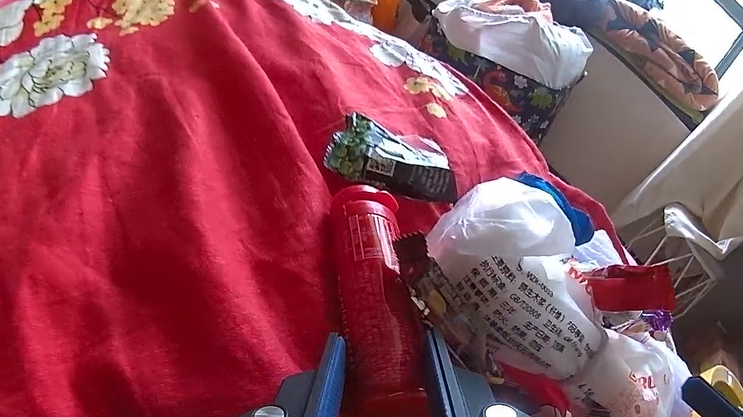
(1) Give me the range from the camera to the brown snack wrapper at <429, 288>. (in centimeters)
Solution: around 13.0 centimeters
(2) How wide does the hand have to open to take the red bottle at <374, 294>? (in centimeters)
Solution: around 2.6 centimeters
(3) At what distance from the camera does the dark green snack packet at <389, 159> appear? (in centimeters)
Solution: around 18.8 centimeters
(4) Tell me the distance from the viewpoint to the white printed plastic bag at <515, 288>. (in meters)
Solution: around 0.122 meters
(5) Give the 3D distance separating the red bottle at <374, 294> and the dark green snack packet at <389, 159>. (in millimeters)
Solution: around 84 millimeters
